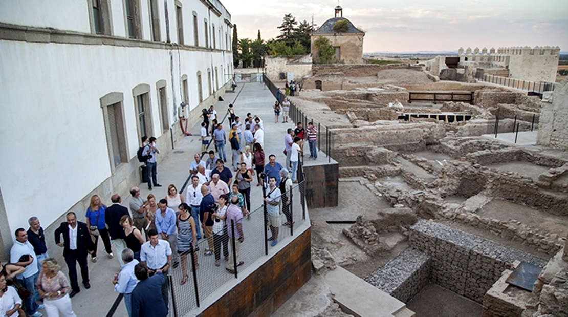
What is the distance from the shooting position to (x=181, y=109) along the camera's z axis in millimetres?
16922

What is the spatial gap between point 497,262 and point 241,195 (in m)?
6.80

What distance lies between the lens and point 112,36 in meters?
9.50

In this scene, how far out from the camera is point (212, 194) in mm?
7973

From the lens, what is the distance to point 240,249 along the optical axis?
732 cm

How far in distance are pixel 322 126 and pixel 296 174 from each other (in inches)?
381

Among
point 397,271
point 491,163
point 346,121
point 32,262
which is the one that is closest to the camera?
point 32,262

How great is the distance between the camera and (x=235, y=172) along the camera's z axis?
12.2m

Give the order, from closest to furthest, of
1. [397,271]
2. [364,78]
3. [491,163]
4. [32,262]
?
[32,262] → [397,271] → [491,163] → [364,78]

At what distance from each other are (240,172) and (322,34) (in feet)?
151

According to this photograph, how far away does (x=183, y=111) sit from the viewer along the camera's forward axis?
17125mm

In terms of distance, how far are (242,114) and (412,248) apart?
13802 millimetres

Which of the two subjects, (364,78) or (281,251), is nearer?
(281,251)

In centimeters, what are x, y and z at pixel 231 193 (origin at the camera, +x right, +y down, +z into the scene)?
(-105, 70, 761)

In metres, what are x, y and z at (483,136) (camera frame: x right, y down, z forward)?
(10.13, -1.12, 19.52)

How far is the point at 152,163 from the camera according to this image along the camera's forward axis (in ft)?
34.6

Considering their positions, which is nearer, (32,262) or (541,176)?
(32,262)

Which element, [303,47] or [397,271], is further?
[303,47]

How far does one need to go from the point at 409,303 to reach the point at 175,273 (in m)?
6.63

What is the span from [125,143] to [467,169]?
1261 cm

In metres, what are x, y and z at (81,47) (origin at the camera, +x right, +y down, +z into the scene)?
(-4.17, -2.28, 7.93)

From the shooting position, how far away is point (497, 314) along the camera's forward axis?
27.5 ft

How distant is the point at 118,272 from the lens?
7.03 meters
